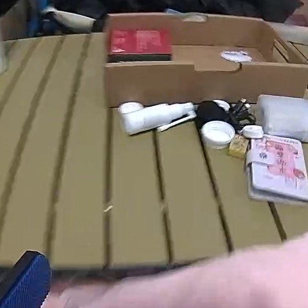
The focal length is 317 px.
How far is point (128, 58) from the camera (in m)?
0.491
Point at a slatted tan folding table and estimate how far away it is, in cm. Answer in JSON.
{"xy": [21, 165], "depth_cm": 34.9}
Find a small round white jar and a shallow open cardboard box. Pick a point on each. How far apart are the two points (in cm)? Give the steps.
Small round white jar: at (218, 134), depth: about 40.0 cm
Shallow open cardboard box: at (210, 72), depth: about 42.7 cm
Difference in the image plane: about 8.9 cm
Depth difference = 42.7 - 40.0 = 2.7 cm
Distance = sqrt(difference in the image plane^2 + depth difference^2) = sqrt(8.9^2 + 2.7^2) = 9.3 cm
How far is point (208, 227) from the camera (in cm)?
31.6
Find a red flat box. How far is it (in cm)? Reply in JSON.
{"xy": [141, 42], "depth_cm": 51.7}
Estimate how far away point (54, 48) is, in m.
0.570
